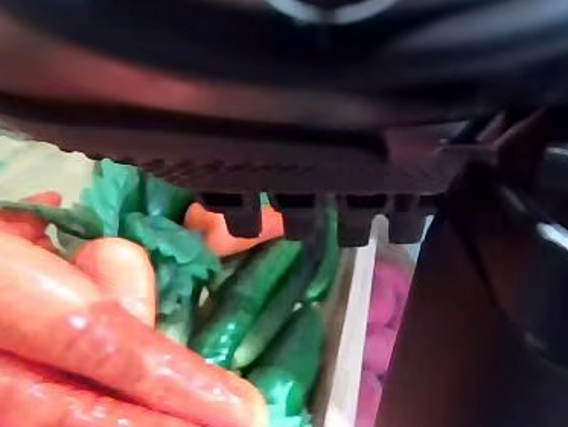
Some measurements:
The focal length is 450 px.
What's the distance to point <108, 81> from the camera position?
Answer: 0.057 metres
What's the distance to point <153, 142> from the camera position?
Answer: 0.066 metres
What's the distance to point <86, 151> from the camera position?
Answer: 0.072 metres
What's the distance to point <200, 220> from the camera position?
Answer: 0.268 metres
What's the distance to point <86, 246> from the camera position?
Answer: 0.205 metres
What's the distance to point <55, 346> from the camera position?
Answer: 0.150 metres
